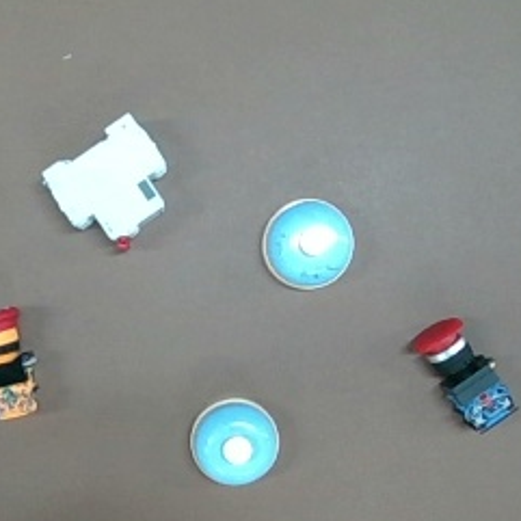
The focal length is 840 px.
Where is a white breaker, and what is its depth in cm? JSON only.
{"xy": [107, 182], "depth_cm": 57.2}
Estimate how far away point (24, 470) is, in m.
0.624
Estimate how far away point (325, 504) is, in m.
0.621
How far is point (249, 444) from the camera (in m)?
0.596
